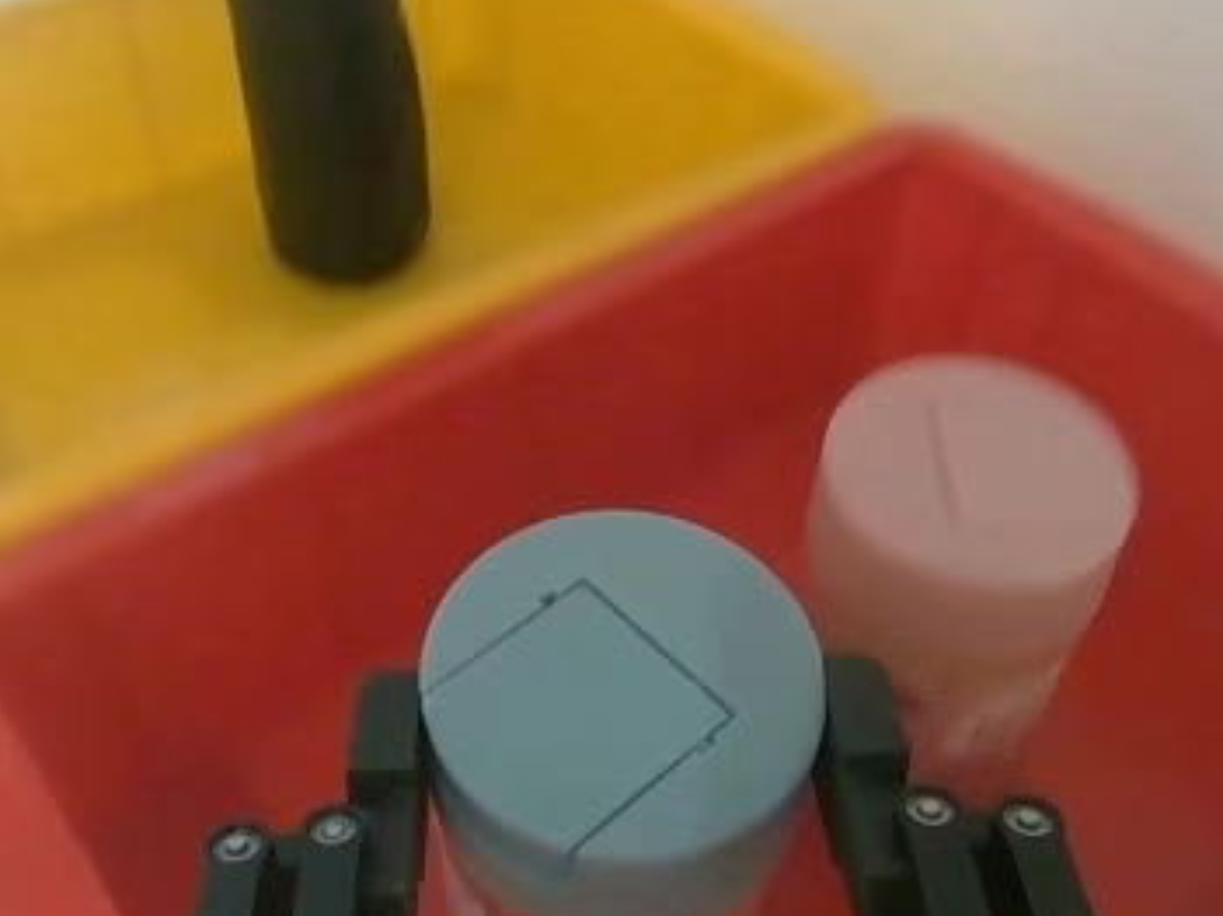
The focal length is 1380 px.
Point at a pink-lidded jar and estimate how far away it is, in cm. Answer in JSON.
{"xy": [970, 513], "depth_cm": 21.3}
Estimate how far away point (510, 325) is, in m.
0.27
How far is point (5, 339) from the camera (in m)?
0.36
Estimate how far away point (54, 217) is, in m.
0.39
